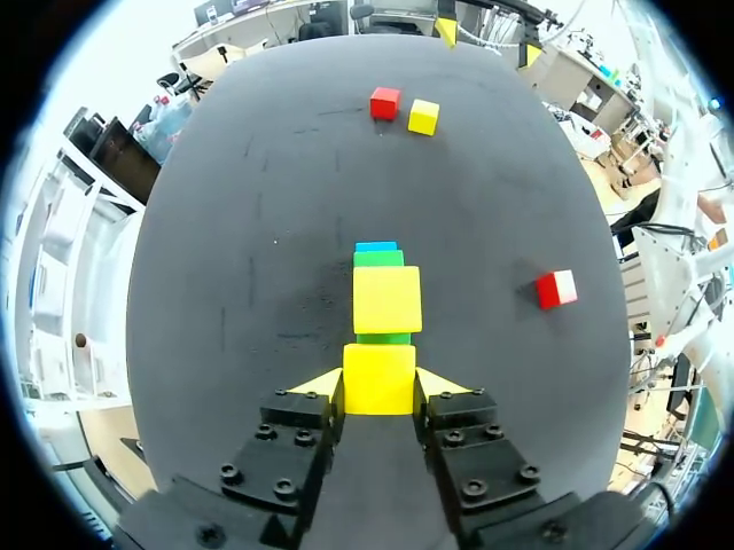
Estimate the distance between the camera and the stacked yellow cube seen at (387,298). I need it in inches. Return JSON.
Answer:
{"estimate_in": 4}
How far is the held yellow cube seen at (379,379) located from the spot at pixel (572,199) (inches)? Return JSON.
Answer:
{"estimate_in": 13}
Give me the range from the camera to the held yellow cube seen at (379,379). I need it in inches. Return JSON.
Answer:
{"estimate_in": 4}
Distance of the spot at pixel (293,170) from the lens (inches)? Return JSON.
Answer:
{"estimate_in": 9}
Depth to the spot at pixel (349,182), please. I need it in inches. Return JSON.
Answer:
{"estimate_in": 9}
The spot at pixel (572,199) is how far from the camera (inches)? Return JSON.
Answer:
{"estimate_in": 9}
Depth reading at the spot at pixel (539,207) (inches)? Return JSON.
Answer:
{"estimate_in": 9}
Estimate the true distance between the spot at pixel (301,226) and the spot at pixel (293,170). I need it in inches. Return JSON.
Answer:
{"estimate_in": 3}
